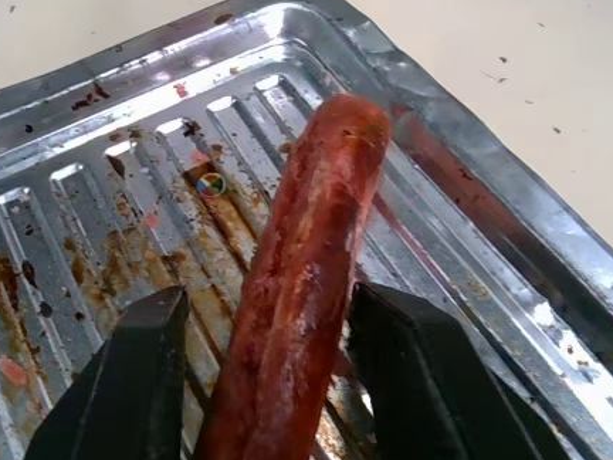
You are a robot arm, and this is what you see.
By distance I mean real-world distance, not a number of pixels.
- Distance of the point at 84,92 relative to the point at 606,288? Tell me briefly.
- Estimated: 11.8 cm.
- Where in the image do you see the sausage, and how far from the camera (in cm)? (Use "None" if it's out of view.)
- 288,348, 8.4 cm
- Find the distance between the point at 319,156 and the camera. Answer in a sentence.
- The depth is 10.2 cm.
